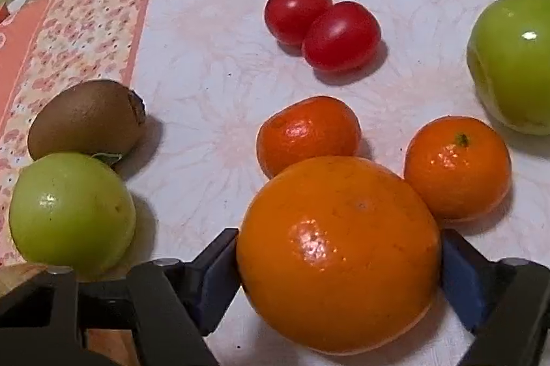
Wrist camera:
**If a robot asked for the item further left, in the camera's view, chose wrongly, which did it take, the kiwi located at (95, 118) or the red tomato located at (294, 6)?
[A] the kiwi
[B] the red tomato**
B

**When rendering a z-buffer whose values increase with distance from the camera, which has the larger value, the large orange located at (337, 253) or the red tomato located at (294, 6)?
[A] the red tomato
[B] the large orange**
A

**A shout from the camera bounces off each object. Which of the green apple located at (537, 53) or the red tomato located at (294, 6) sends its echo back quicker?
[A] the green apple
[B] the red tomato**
A

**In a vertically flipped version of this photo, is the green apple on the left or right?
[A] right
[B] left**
A

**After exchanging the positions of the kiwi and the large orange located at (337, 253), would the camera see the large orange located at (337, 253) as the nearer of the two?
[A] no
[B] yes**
A

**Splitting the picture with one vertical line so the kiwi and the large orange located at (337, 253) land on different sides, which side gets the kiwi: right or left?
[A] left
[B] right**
A

